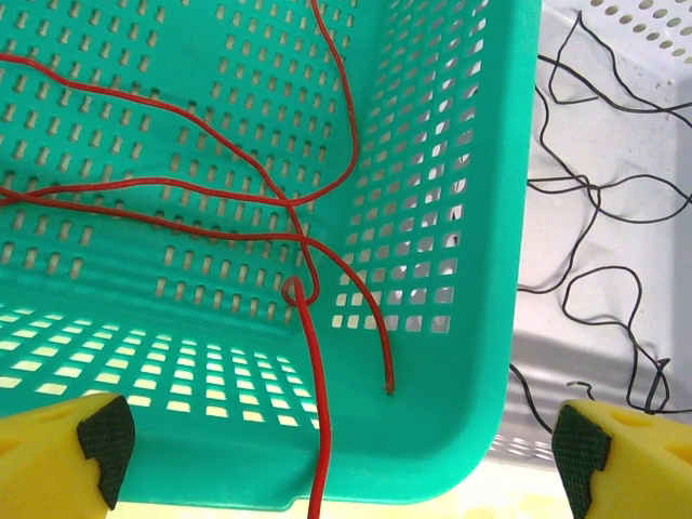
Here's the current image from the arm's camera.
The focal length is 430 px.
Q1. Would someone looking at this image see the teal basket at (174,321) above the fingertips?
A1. yes

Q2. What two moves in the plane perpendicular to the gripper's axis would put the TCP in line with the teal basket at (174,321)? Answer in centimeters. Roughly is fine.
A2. 8 left, then 4 down

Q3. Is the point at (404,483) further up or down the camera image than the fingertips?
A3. down

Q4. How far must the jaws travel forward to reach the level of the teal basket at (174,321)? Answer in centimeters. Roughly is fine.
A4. 10

